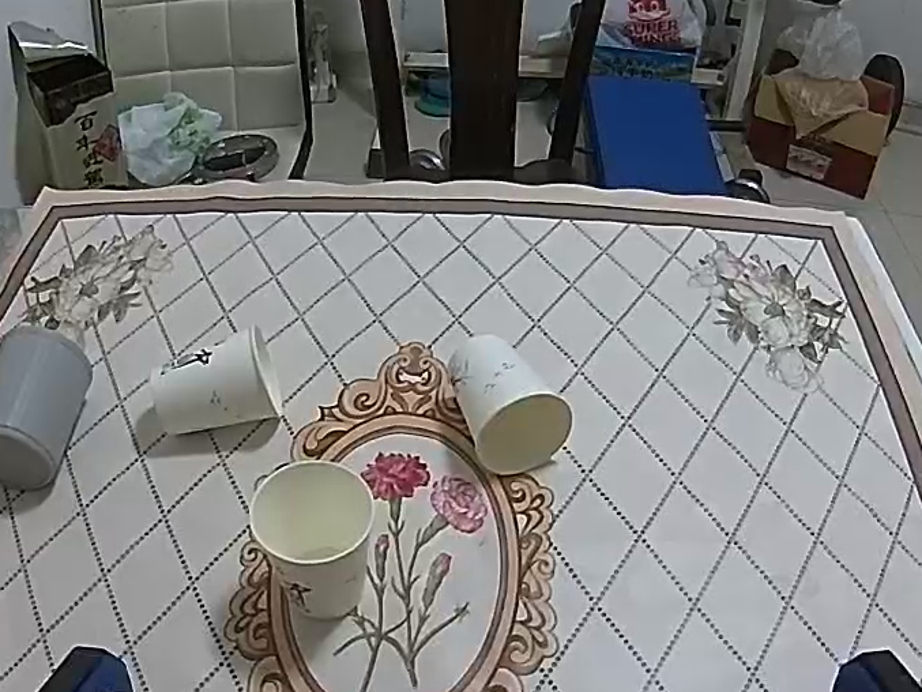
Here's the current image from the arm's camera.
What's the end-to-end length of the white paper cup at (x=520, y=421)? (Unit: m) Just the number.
0.104

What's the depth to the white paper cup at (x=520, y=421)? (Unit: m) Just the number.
0.581

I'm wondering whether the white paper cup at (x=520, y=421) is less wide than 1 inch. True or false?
False.

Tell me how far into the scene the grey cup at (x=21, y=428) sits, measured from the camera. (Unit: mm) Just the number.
542

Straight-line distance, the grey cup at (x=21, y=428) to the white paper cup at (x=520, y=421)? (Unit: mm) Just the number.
361

